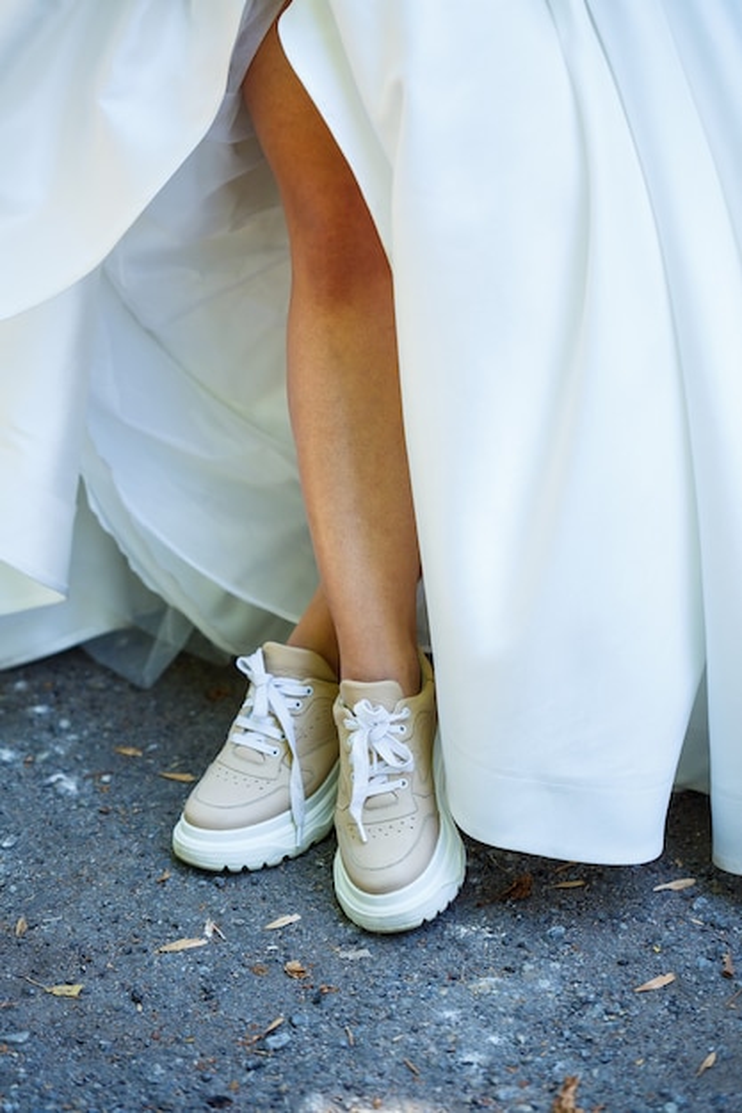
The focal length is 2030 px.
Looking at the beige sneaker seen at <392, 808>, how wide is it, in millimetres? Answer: roughly 85mm
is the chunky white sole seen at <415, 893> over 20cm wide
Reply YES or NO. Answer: NO
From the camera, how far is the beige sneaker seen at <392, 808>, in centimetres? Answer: roughly 156.6cm
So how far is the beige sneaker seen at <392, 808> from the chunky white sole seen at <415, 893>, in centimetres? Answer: roughly 7.3cm
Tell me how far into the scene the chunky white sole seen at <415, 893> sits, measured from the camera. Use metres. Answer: roughly 1.528m
